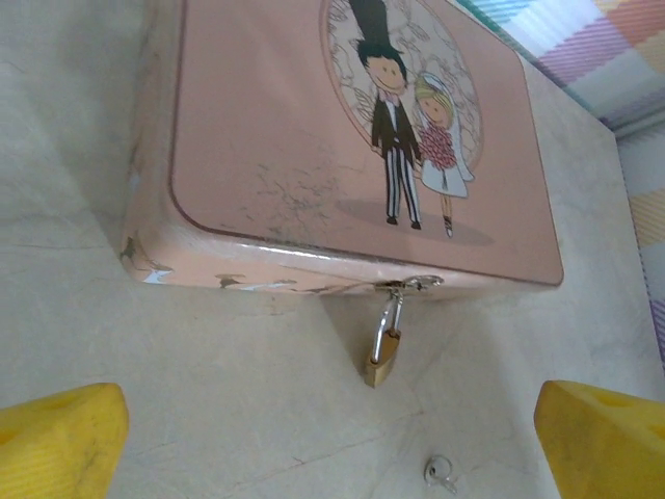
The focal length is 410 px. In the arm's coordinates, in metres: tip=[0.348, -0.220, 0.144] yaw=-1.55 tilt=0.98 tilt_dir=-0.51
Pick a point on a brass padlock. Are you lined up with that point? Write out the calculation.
Brass padlock: at (381, 353)
Where the gripper would land if lowered vertically: (164, 401)
Error right in the image ≈ 0.112 m
Error up in the image ≈ 0.025 m
Image right, in the arm's axes = (cos(yaw), sin(yaw)) = (cos(-1.55), sin(-1.55)) = (0.021, -1.000)
Image up, in the arm's axes = (-sin(yaw), cos(yaw)) = (1.000, 0.021)
Move = error right × image right + error up × image up = 0.112 × (0.021, -1.000) + 0.025 × (1.000, 0.021) = (0.027, -0.111) m
New position = tip + move = (0.348, -0.220) + (0.027, -0.111) = (0.375, -0.331) m
Distance to move = √(0.027² + (-0.111)²) = 0.114 m
Lined up (within 0.02 m)? 0.114 ≥ 0.02, so no
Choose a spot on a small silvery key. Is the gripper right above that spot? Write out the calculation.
Small silvery key: at (441, 475)
Where the gripper would land if lowered vertically: (164, 401)
Error right in the image ≈ 0.185 m
Error up in the image ≈ -0.049 m
Image right, in the arm's axes = (cos(yaw), sin(yaw)) = (cos(-1.55), sin(-1.55)) = (0.021, -1.000)
Image up, in the arm's axes = (-sin(yaw), cos(yaw)) = (1.000, 0.021)
Move = error right × image right + error up × image up = 0.185 × (0.021, -1.000) + (-0.049) × (1.000, 0.021) = (-0.045, -0.186) m
New position = tip + move = (0.348, -0.220) + (-0.045, -0.186) = (0.303, -0.406) m
Distance to move = √((-0.045)² + (-0.186)²) = 0.191 m
Lined up (within 0.02 m)? 0.191 ≥ 0.02, so no
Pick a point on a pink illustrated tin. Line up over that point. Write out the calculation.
Pink illustrated tin: at (312, 136)
Where the gripper would land if lowered vertically: (164, 401)
Error right in the image ≈ 0.017 m
Error up in the image ≈ 0.098 m
Image right, in the arm's axes = (cos(yaw), sin(yaw)) = (cos(-1.55), sin(-1.55)) = (0.021, -1.000)
Image up, in the arm's axes = (-sin(yaw), cos(yaw)) = (1.000, 0.021)
Move = error right × image right + error up × image up = 0.017 × (0.021, -1.000) + 0.098 × (1.000, 0.021) = (0.098, -0.015) m
New position = tip + move = (0.348, -0.220) + (0.098, -0.015) = (0.446, -0.235) m
Distance to move = √(0.098² + (-0.015)²) = 0.099 m
Lined up to begin with (within 0.02 m)? 0.099 ≥ 0.02, so no
